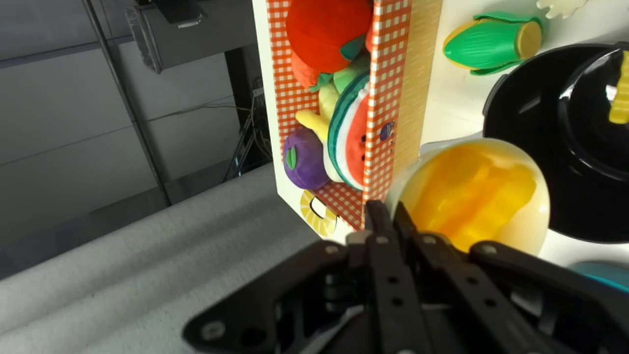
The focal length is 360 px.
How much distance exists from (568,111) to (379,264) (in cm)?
25.0

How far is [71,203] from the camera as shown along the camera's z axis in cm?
278.6

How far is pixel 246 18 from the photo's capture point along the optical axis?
2.06 meters

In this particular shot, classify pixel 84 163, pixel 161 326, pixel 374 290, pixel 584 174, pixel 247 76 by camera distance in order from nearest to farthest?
pixel 374 290
pixel 584 174
pixel 161 326
pixel 84 163
pixel 247 76

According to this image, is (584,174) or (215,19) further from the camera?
(215,19)

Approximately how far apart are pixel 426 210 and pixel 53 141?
3.01 metres

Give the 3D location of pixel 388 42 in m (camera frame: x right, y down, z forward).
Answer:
(0.061, -0.113, 0.303)

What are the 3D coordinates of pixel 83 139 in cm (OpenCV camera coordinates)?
(-169.2, -27.4, 263.0)

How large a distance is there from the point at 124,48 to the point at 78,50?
275mm

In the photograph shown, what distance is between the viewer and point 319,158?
0.47m

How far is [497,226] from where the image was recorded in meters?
0.19

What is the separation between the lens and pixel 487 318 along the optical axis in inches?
3.22

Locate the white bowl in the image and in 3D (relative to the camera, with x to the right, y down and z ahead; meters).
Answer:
[535,224], at (0.114, 0.024, 0.187)

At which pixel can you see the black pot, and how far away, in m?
[520, 105], 0.258 m

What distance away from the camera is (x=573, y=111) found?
0.883 feet

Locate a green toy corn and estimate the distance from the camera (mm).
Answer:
(497, 44), 269 mm

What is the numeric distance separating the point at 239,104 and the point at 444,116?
3008 mm

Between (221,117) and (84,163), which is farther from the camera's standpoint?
(221,117)

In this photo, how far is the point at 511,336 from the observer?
0.247ft

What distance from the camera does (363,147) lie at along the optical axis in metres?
0.38
